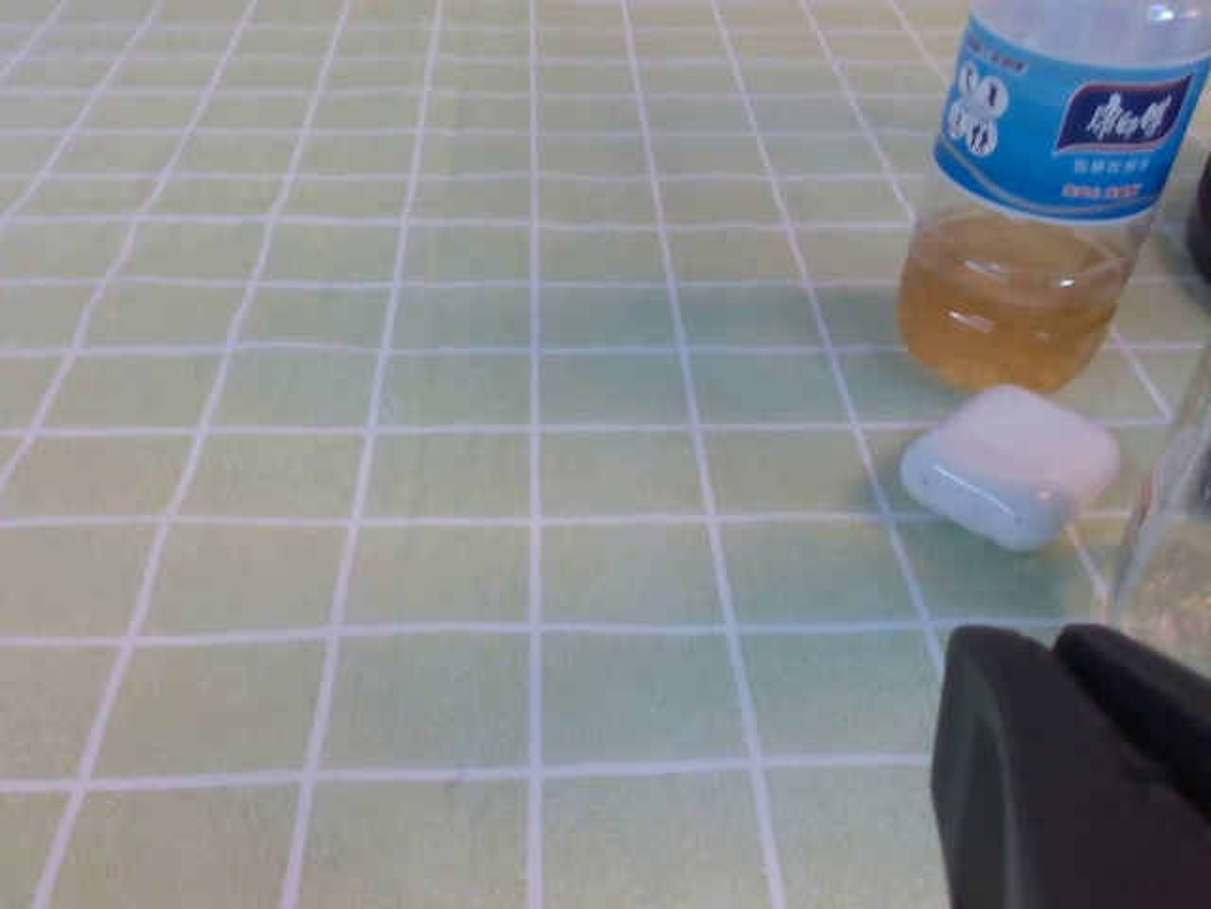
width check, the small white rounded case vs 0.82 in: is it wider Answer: yep
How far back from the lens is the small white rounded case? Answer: It's 11.8 in away.
